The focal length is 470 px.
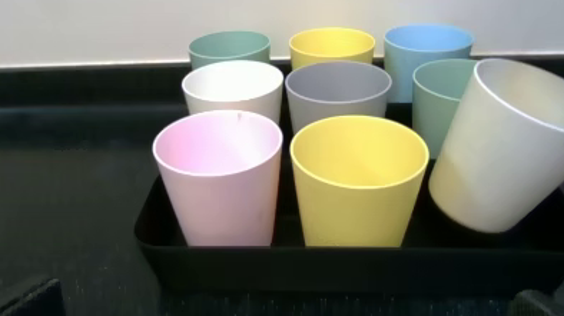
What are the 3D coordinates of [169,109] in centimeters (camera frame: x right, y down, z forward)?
(-12.4, -5.3, 50.8)

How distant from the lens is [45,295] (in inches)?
3.70

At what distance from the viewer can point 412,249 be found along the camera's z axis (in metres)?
0.26

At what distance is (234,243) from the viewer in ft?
0.92

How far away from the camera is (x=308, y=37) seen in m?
0.45

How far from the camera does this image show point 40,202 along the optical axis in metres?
0.38

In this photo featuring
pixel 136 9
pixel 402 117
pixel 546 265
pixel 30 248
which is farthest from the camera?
pixel 136 9

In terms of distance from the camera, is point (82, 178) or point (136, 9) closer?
point (82, 178)

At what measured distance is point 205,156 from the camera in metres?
0.30

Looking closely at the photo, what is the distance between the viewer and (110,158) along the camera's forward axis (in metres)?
0.44

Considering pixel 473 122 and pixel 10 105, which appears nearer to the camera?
pixel 473 122

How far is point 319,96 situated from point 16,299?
316 mm

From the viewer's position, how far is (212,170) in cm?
31.0

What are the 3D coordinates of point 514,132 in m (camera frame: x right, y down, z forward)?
(0.118, -0.013, 0.241)

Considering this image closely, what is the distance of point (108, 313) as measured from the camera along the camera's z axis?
27.8 centimetres

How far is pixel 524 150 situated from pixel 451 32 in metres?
0.23

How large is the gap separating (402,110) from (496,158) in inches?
5.94

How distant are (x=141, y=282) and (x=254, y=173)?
0.382 feet

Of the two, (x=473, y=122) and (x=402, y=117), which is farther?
(x=402, y=117)

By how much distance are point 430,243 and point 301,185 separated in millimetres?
116

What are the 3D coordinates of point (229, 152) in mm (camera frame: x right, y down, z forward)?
(-35, -4, 307)

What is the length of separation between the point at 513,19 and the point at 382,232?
31.4 cm

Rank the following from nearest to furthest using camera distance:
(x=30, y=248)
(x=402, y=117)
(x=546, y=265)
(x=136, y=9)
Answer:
1. (x=546, y=265)
2. (x=30, y=248)
3. (x=402, y=117)
4. (x=136, y=9)
